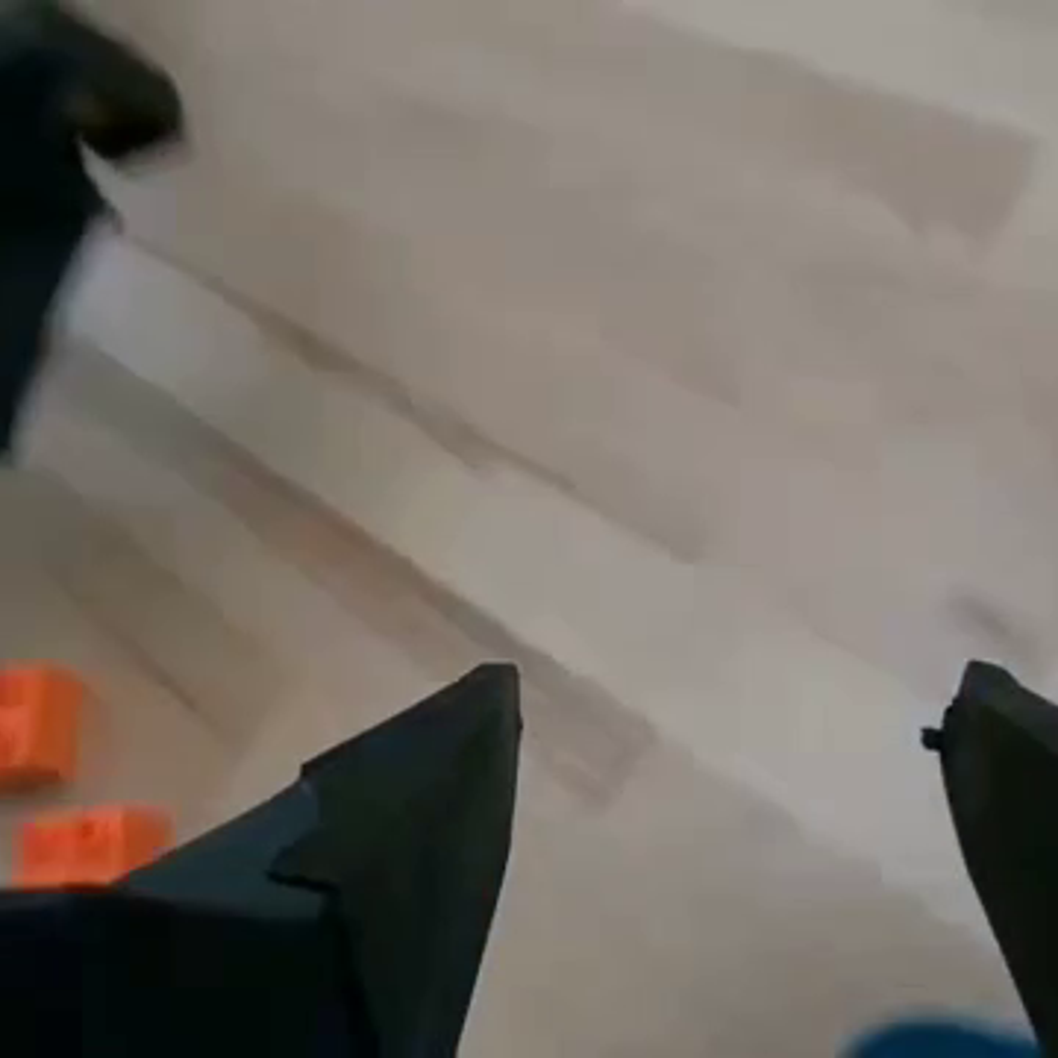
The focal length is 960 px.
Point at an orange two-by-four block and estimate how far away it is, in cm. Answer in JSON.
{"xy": [4, 747], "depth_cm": 27.0}
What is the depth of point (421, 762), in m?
0.077
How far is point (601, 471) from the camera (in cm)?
29.5
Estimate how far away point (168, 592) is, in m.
0.307
